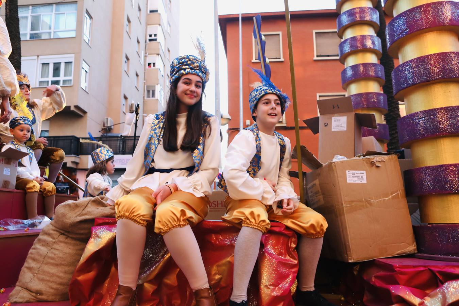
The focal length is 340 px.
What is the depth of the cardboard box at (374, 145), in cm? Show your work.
Edges: (362, 151), (384, 151)
Actual span ≈ 22.8 cm
Span in the image = 384 − 362 = 22 px
Depth = focal length × actual span / span in the image = 340 × 22.8 / 22 = 352.4 cm
